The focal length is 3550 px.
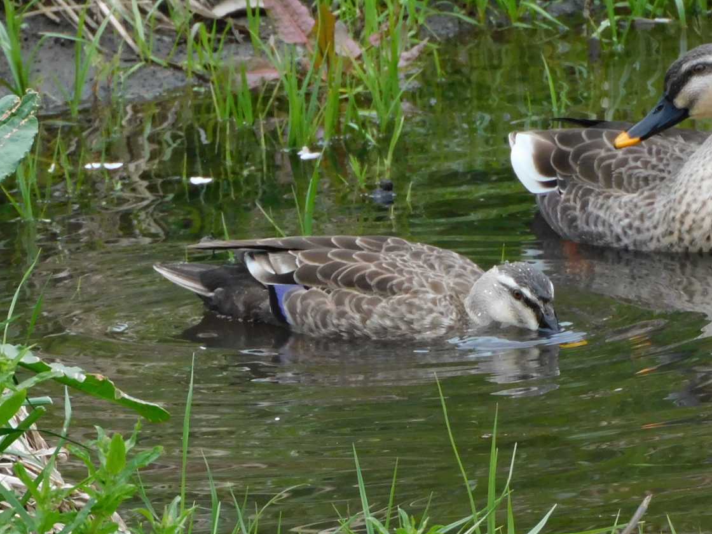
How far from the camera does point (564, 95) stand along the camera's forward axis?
59.3 ft

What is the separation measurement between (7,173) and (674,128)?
892cm

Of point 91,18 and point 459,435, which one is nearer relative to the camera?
point 459,435

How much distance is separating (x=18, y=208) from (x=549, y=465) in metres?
5.27

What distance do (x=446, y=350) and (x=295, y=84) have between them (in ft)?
11.3

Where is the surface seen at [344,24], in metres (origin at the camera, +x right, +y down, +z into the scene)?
(-0.06, -1.21, 17.64)

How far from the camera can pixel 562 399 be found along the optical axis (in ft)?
37.9

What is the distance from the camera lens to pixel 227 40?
1939 cm

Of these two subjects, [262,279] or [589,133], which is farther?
[589,133]

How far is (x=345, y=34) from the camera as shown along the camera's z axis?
695 inches

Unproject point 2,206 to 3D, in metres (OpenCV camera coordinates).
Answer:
(-1.54, -0.26, 15.50)

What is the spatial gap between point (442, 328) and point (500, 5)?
6772 mm

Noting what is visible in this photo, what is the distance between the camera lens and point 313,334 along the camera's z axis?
13851 millimetres

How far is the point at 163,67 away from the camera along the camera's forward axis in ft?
62.0

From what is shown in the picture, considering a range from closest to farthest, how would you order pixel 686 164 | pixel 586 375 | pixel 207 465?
pixel 207 465 → pixel 586 375 → pixel 686 164

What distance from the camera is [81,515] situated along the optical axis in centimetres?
646

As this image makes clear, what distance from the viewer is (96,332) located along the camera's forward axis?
43.0 ft

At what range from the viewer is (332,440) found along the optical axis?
10868mm

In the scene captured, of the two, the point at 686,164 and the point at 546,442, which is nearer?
the point at 546,442

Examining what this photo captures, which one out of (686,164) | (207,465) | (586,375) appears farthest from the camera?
(686,164)

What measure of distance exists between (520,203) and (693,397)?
198 inches

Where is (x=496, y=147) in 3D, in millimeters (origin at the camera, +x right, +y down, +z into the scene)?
(674, -574, 17001)

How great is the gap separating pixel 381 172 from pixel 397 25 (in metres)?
1.27
